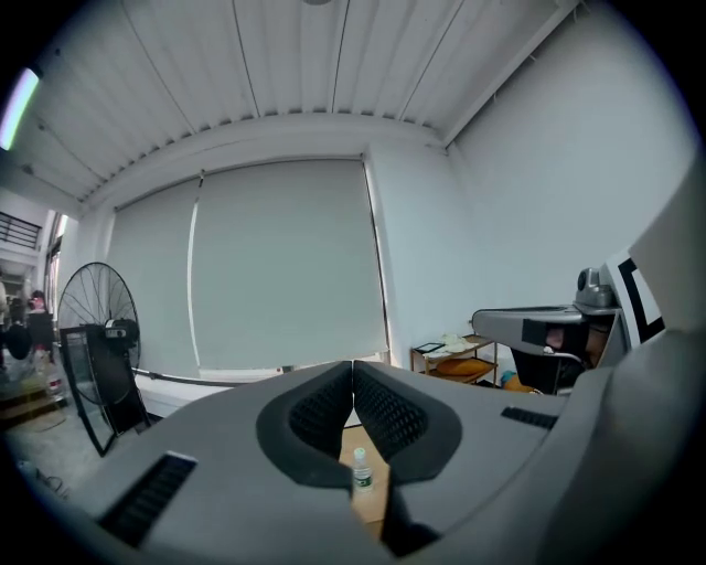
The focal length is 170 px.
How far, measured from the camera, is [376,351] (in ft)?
5.12

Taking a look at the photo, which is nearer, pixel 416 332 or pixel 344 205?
pixel 416 332

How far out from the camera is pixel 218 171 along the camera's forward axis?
4.776ft

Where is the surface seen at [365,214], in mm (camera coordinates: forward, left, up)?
(1696, -98, 663)

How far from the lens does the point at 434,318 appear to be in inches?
57.38

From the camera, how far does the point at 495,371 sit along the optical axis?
114.3 centimetres

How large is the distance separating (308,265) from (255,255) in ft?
1.74

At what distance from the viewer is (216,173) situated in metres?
1.45

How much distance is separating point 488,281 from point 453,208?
930 millimetres

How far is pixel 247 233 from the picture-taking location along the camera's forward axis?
1462 mm

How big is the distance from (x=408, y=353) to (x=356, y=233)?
4.075ft

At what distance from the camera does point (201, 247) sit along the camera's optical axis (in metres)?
1.35

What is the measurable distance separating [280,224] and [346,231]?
0.66m

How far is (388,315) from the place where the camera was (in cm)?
158.1

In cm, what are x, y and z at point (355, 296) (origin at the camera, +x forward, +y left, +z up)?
(158.4, 0.5, -17.9)

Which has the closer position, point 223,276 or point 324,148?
point 223,276
